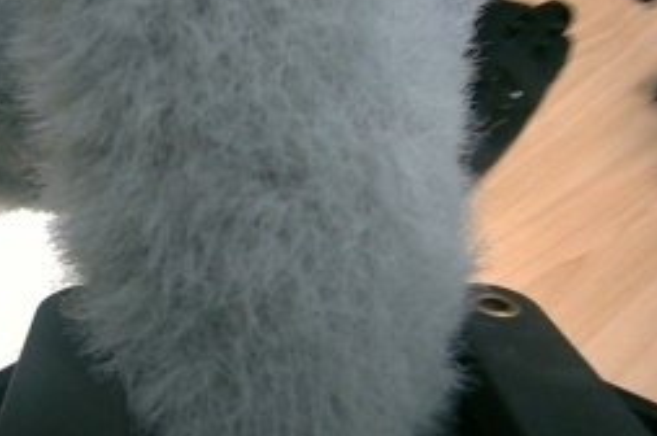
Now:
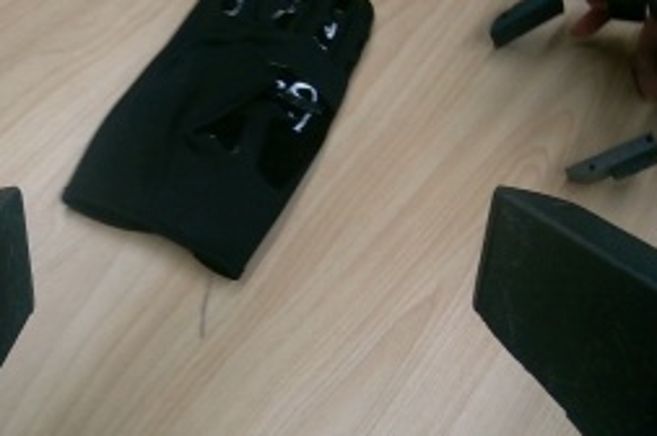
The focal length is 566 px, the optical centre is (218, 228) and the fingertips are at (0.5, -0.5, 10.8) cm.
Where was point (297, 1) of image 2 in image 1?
[520, 22]
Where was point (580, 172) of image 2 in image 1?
out of view
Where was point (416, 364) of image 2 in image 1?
[564, 298]
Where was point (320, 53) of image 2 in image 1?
[531, 64]
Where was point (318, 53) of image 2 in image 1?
[529, 63]
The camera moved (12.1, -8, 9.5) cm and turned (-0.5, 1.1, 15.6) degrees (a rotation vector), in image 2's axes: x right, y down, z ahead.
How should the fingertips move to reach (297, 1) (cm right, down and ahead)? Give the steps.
Match in image 1: (520, 22)
Lens distortion: small
With the camera's turn undone = (520, 22) rotated by (0.5, -1.1, -15.6) degrees = (441, -54)
Parallax in x = 441 - 297 = 144 px
Pixels from centre = 441 - 218 = 223 px
Depth = (focal length × move right - pixels from centre × move ahead) / parallax = (566 × 12.1 - 223 × 9.5) / 144 = (6848.6 - 2118.5) / 144 = 4730.1 / 144 = 32.8 cm
Right of the camera = (x - centre x) × depth / focal length = (297 - 218) × 32.8 / 566 = 4.6 cm
Down from the camera = (y - centre y) × depth / focal length = (1 - 228) × 32.8 / 566 = -13.2 cm
Offset = (right, down, depth) - fingertips = (4.6, -13.2, 32.8) - (0.5, -0.5, 10.8) = (4.1, -12.7, 22.0) cm
Is that point where the fingertips would close? no
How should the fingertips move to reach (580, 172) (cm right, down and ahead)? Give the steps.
Match in image 1: out of view, so can't triangulate
Estimated depth ≈ 29.3 cm
Right of the camera ≈ 18.9 cm
Down from the camera ≈ -2.9 cm
Offset = (right, down, depth) - fingertips = (18.9, -2.9, 29.3) - (0.5, -0.5, 10.8) = (18.4, -2.4, 18.5) cm
Is that point where the fingertips would close? no
